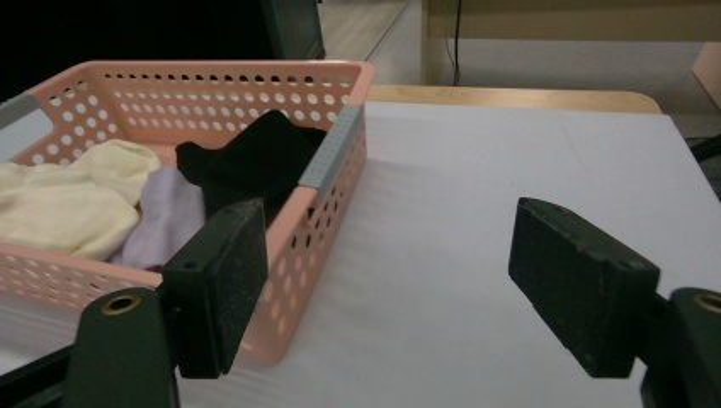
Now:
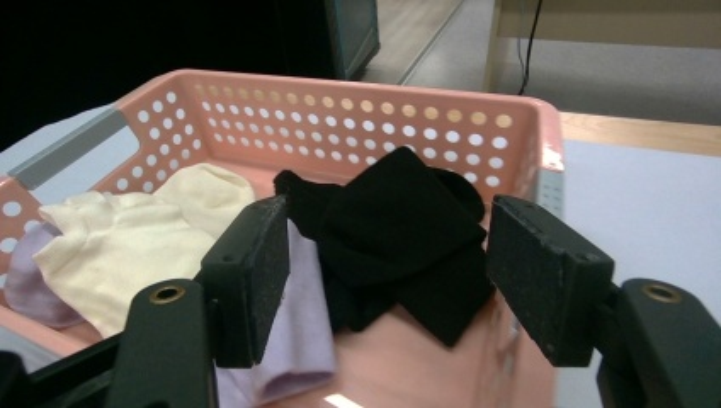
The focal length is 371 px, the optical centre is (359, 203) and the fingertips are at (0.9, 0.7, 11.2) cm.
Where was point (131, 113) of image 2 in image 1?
[43, 98]
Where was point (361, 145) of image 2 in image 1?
[247, 114]
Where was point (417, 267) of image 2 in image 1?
[274, 194]
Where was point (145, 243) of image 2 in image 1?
[55, 198]
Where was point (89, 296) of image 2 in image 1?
[4, 240]
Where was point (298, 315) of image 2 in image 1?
[176, 233]
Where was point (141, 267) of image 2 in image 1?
[51, 215]
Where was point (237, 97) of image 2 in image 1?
[142, 83]
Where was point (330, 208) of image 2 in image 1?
[212, 160]
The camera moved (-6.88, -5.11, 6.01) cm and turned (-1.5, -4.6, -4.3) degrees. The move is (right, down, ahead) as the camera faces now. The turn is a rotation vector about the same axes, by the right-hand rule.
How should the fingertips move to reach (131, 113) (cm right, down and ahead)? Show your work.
In image 1: (43, 98)
Lens distortion: small
Without the rotation = (43, 98) rotated by (1.5, 4.6, 4.3) degrees = (97, 73)
Parallax in y = 73 - 113 = -40 px
Pixels from centre = 73 - 203 = -130 px
Depth = (focal length * move down - pixels from centre * move ahead) / parallax = (371 * (-5.11) - (-130) * 6.01) / (-40) = (-1895.81 - (-781.3)) / (-40) = -1114.51 / (-40) = 27.9 cm
Right of the camera ≈ -17.3 cm
Down from the camera ≈ -6.9 cm
From the fingertips = (right, down, depth) - fingertips = (-17.3, -6.9, 27.9) - (0.9, 0.7, 11.2) = (-18.2, -7.6, 16.7) cm
Between the fingers? no
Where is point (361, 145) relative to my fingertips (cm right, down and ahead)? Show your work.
In image 1: (247, 114)
Lens distortion: small
Without the rotation = (247, 114) rotated by (1.5, 4.6, 4.3) degrees = (285, 99)
Parallax in x = 285 - 361 = -76 px
Pixels from centre = 285 - 359 = -74 px
Depth = (focal length * move right - pixels from centre * move ahead) / parallax = (371 * (-6.88) - (-74) * 6.01) / (-76) = (-2552.48 - (-444.74)) / (-76) = -2107.74 / (-76) = 27.7 cm
Right of the camera = (x - centre x) * depth / focal length = (361 - 359) * 27.7 / 371 = 0.1 cm
Down from the camera = (y - centre y) * depth / focal length = (145 - 203) * 27.7 / 371 = -4.3 cm
From the fingertips = (right, down, depth) - fingertips = (0.1, -4.3, 27.7) - (0.9, 0.7, 11.2) = (-0.8, -5.0, 16.5) cm
Between the fingers? no
